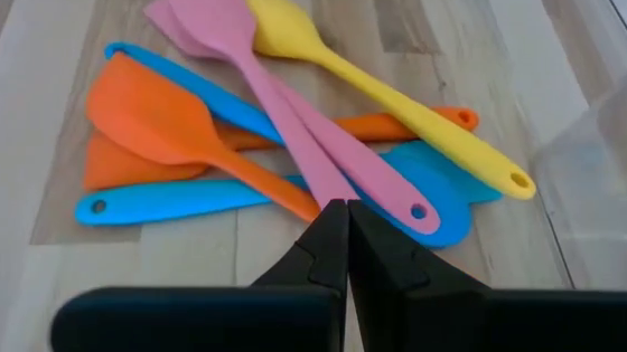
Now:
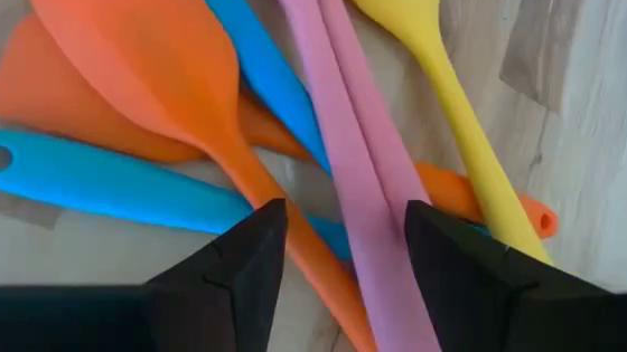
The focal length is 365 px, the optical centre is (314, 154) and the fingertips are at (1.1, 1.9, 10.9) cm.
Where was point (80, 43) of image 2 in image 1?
[123, 130]
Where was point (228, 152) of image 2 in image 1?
[224, 159]
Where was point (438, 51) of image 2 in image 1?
[331, 56]
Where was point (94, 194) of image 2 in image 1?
[157, 206]
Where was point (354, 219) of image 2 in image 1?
[308, 170]
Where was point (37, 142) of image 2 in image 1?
[119, 192]
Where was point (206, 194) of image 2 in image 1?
[220, 186]
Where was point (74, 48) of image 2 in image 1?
[121, 134]
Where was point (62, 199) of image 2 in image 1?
[141, 217]
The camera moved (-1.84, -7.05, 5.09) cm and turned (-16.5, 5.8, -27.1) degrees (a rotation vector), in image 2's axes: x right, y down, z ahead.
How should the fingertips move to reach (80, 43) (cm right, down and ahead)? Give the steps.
Same point in image 1: (123, 130)
Lens distortion: small
Without the rotation = (123, 130) rotated by (16.5, -5.8, 27.1) degrees = (116, -94)
Shift in y = -94 - 43 = -137 px
Pixels from centre = -94 - 154 = -248 px
Depth = (focal length × move down - pixels from centre × move ahead) / shift = (365 × (-7.05) - (-248) × 5.09) / (-137) = (-2573.25 - (-1262.32)) / (-137) = -1310.93 / (-137) = 9.6 cm
Right of the camera = (x - centre x) × depth / focal length = (80 - 314) × 9.6 / 365 = -6.2 cm
Down from the camera = (y - centre y) × depth / focal length = (43 - 154) × 9.6 / 365 = -2.9 cm
From the fingertips = (right, down, depth) - fingertips = (-6.2, -2.9, 9.6) - (1.1, 1.9, 10.9) = (-7.3, -4.8, -1.3) cm
Between the fingers? no
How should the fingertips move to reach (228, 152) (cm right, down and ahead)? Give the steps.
Same point in image 1: (224, 159)
Lens distortion: small
Without the rotation = (224, 159) rotated by (16.5, -5.8, 27.1) degrees = (213, -2)
Shift in y = -2 - 152 = -154 px
Pixels from centre = -2 - 154 = -156 px
Depth = (focal length × move down - pixels from centre × move ahead) / shift = (365 × (-7.05) - (-156) × 5.09) / (-154) = (-2573.25 - (-794.04)) / (-154) = -1779.21 / (-154) = 11.6 cm
Right of the camera = (x - centre x) × depth / focal length = (228 - 314) × 11.6 / 365 = -2.7 cm
Down from the camera = (y - centre y) × depth / focal length = (152 - 154) × 11.6 / 365 = -0.1 cm
From the fingertips = (right, down, depth) - fingertips = (-2.7, -0.1, 11.6) - (1.1, 1.9, 10.9) = (-3.8, -2.0, 0.7) cm
Between the fingers? maybe
